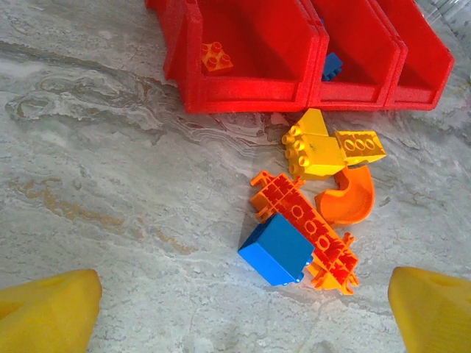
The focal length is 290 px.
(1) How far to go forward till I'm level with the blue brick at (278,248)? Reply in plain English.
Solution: The gripper's remaining advance to be level with the blue brick at (278,248) is 89 millimetres.
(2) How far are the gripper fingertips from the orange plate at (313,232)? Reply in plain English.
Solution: The orange plate at (313,232) sits 149 millimetres from the gripper's fingertips.
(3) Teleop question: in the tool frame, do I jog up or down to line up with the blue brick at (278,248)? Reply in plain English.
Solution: For pointing at the blue brick at (278,248), the required vertical shift in gripper coordinates is down.
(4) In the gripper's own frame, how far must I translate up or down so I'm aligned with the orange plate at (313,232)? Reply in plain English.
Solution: The up/down offset of the orange plate at (313,232) from the tool axis, in the gripper's own frame, is 67 millimetres down.
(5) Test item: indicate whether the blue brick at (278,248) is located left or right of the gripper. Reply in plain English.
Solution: The lateral correction needed for the blue brick at (278,248) is to the right.
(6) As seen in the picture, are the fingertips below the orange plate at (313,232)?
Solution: Yes.
